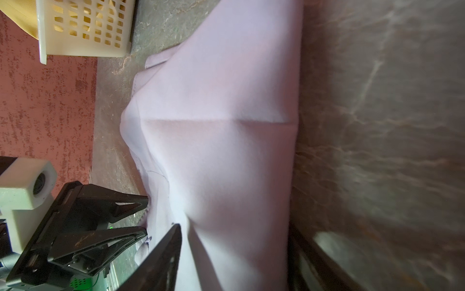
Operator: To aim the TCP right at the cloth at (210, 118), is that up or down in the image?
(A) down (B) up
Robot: B
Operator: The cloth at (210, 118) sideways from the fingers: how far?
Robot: 0.010 metres left
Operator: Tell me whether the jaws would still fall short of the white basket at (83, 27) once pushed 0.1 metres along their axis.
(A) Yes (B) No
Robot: A
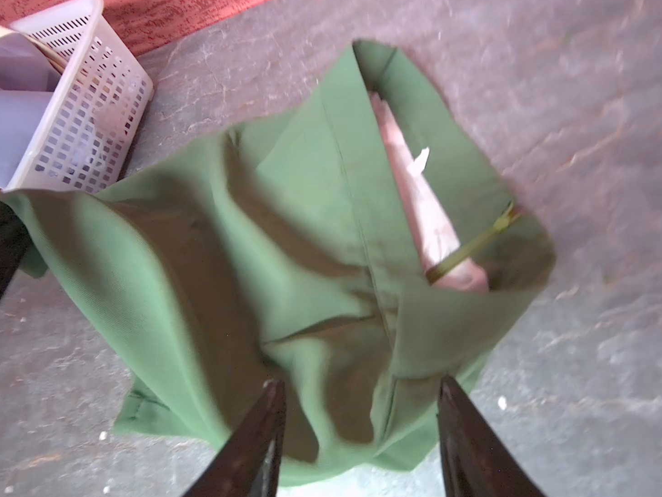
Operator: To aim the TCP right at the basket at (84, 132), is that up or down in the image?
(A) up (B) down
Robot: A
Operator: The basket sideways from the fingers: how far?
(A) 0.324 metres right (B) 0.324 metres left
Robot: B
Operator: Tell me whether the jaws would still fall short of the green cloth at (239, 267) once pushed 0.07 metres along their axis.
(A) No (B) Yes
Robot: B
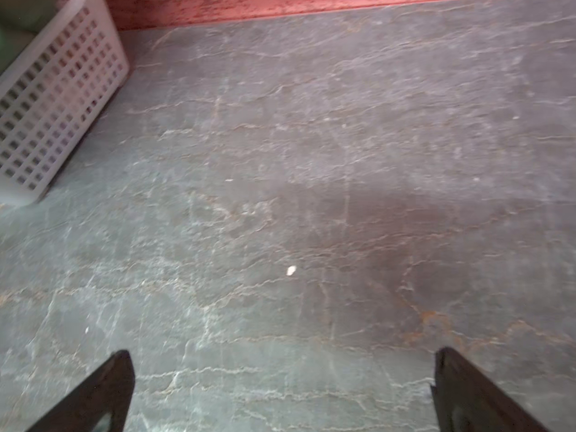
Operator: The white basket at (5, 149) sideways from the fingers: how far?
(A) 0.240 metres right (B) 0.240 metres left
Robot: B
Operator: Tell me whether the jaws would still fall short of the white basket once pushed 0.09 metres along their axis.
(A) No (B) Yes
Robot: B
